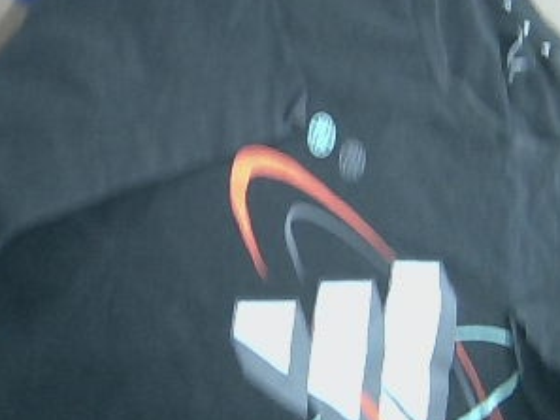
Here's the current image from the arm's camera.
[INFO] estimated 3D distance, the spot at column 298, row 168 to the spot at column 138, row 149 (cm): 9.4
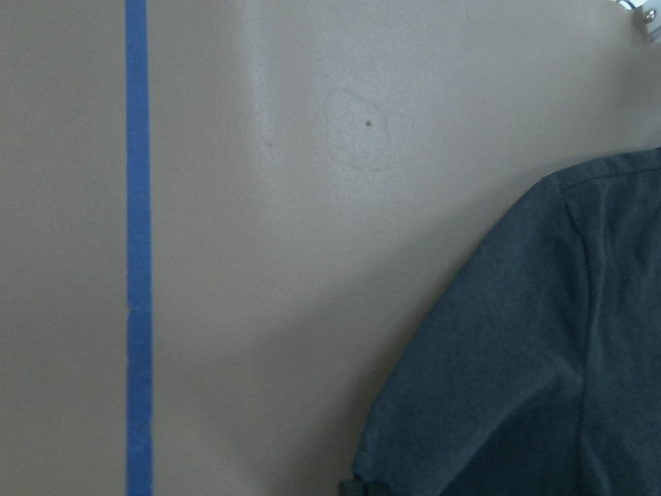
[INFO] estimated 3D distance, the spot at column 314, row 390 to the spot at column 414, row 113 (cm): 16.6
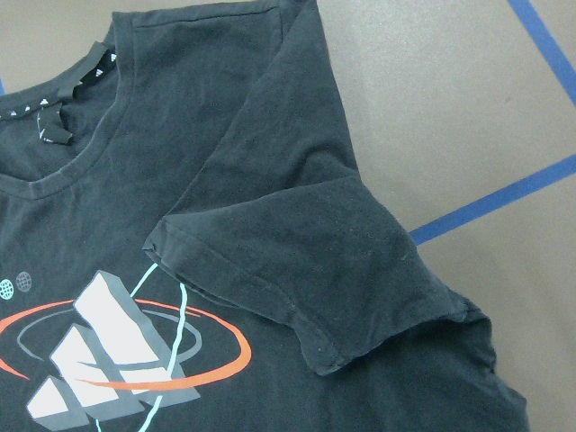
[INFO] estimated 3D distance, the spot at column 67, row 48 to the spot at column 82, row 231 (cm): 16.8
